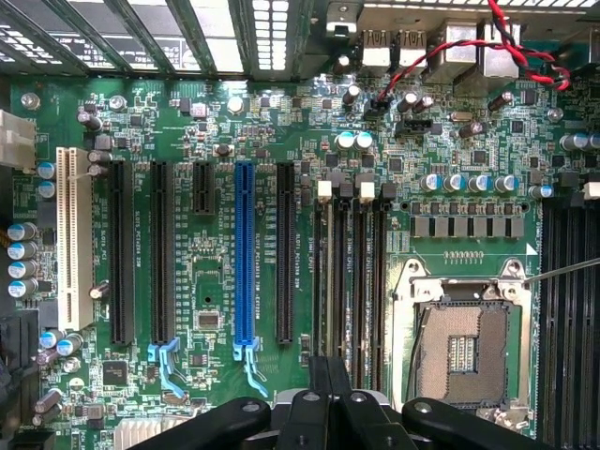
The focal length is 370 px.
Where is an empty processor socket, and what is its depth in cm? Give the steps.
Location: (464, 352)
Edges: (419, 353), (506, 355)
Apparent span = √((506 - 419)² + (355 - 353)²) = 87 px
Actual span ≈ 4.9 cm
Depth = focal length × actual span / apparent span = 370 × 4.9 / 87 = 20.8 cm
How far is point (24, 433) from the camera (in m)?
0.185
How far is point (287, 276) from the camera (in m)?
0.189
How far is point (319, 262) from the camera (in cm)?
19.4
